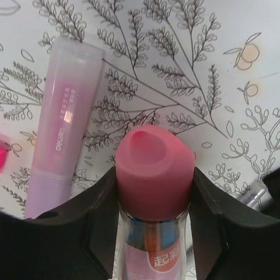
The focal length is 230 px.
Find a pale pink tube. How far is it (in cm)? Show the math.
Pixel: (62, 111)
Edge pixels: (38, 126), (83, 134)
Apparent span = √((83 - 38)² + (134 - 126)²) = 46 px
Real span ≈ 2.3 cm
Depth = focal length · real span / apparent span = 230 · 2.3 / 46 = 11.5 cm
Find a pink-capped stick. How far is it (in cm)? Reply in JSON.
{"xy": [154, 157], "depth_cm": 11.0}
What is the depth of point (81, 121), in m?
0.120
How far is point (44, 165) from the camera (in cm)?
12.6
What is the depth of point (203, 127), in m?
0.139
